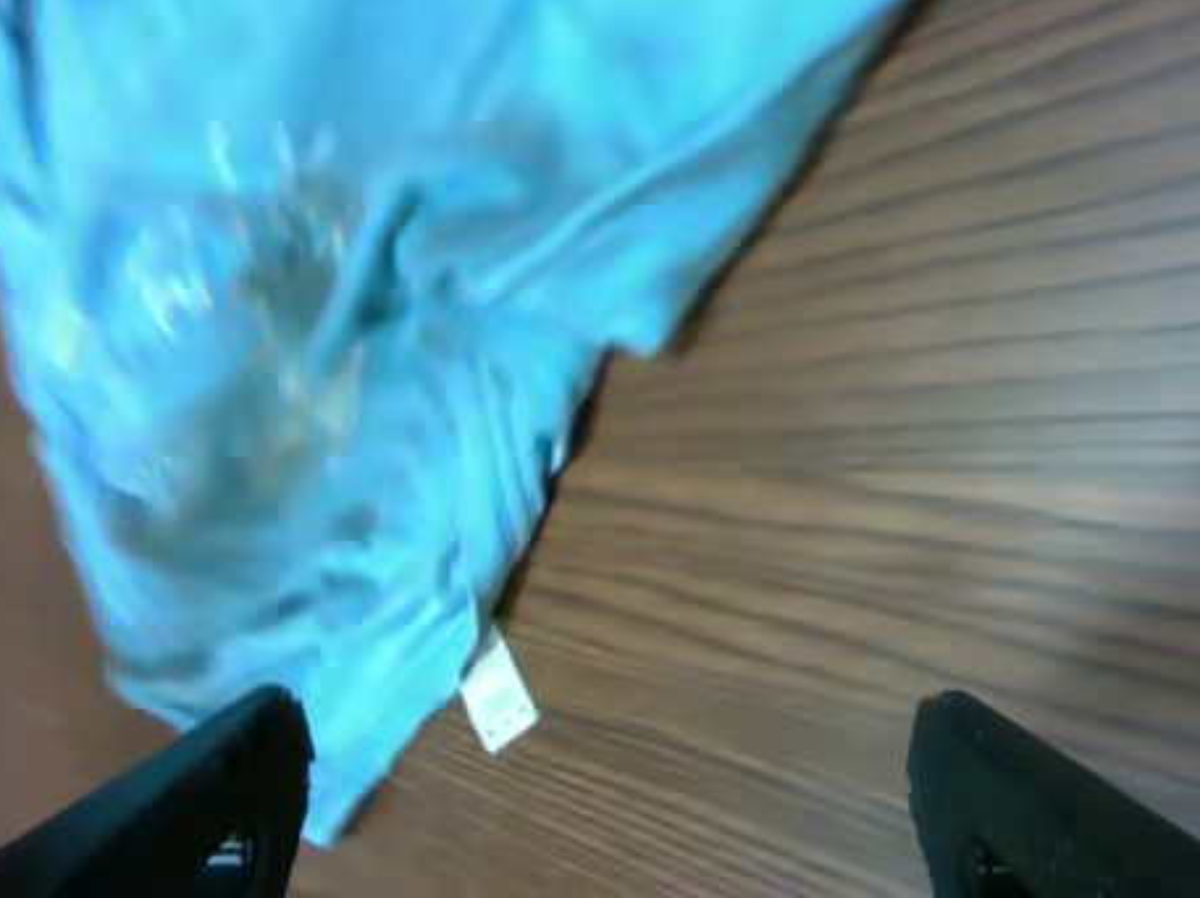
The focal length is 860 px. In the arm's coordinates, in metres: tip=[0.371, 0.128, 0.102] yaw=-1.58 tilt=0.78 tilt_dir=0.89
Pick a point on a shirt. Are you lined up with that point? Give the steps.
Shirt: pixel (353, 295)
Where the gripper would land if it went straight down: (927, 597)
Gap right in the picture ~ -0.196 m
Gap up in the picture ~ 0.084 m
Picture right, in the arm's axes = (cos(yaw), sin(yaw)) = (cos(-1.58), sin(-1.58)) = (-0.009, -1.000)
Picture up, in the arm's axes = (-sin(yaw), cos(yaw)) = (1.000, -0.009)
Move = gap right * picture right + gap up * picture up = -0.196 * (-0.009, -1.000) + 0.084 * (1.000, -0.009) = (0.086, 0.195) m
New position = tip + move = (0.371, 0.128) + (0.086, 0.195) = (0.457, 0.323) m
Length of the move = sqrt(0.086**2 + 0.195**2) = 0.213 m
Lined up (within 0.02 m)? 0.213 >= 0.02, so no
